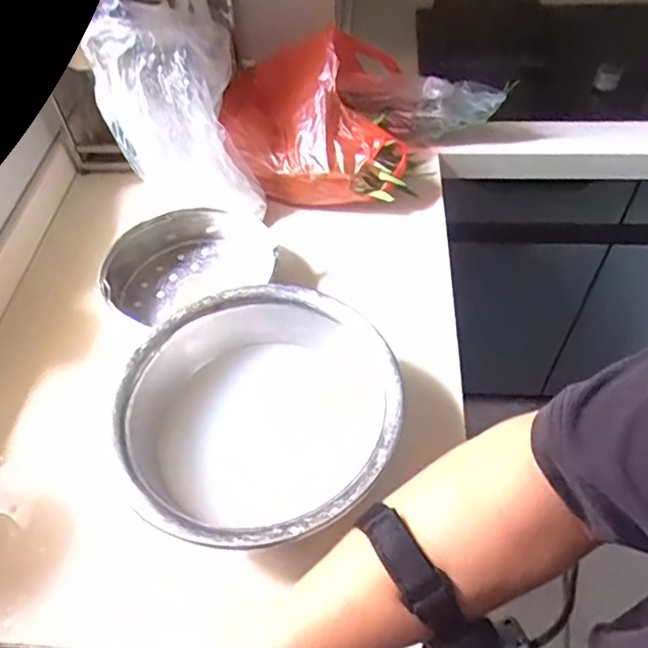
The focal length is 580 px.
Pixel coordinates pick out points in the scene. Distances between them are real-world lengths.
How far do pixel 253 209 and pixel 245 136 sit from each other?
0.124 meters

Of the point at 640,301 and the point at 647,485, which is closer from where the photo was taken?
the point at 647,485

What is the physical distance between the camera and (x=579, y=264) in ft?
3.754

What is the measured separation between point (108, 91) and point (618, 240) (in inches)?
34.43

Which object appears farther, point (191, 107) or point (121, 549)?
point (191, 107)

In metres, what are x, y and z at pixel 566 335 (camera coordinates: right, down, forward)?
(0.601, 0.028, 1.434)

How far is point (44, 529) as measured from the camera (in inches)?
23.54

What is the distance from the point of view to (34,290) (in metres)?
0.811

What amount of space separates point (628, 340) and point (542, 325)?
21.8cm

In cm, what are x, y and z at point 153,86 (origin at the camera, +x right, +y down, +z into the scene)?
(-21.5, -30.0, 73.2)

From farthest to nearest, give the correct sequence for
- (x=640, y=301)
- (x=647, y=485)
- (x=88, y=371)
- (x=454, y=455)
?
(x=640, y=301) > (x=88, y=371) > (x=454, y=455) > (x=647, y=485)

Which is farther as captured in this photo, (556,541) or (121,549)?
(121,549)

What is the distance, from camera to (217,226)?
2.642ft

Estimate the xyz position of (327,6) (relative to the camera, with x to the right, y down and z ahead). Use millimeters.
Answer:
(6, -510, 931)

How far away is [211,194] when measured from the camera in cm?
79.4

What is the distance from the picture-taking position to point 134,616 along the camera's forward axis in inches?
21.32

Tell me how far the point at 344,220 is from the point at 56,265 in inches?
16.50

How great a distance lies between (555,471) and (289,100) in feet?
2.219

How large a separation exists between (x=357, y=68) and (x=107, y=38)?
36.8 cm

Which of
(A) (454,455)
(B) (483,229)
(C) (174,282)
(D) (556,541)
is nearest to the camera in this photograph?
(D) (556,541)

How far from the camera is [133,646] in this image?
0.524 m

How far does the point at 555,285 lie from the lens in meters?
1.242

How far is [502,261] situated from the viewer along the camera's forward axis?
1.174 metres
